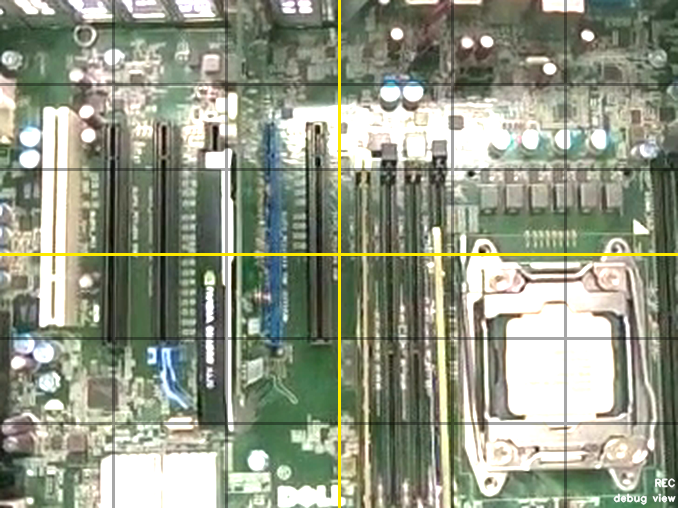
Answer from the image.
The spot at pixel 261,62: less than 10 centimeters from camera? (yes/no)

no

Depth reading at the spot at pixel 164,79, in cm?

31.4 centimeters

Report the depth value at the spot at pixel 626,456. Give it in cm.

28.7 centimeters

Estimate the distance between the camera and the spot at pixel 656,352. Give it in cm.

29.5 centimeters

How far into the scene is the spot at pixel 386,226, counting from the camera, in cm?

30.2 centimeters

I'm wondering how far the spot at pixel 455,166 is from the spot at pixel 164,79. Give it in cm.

12.6 centimeters

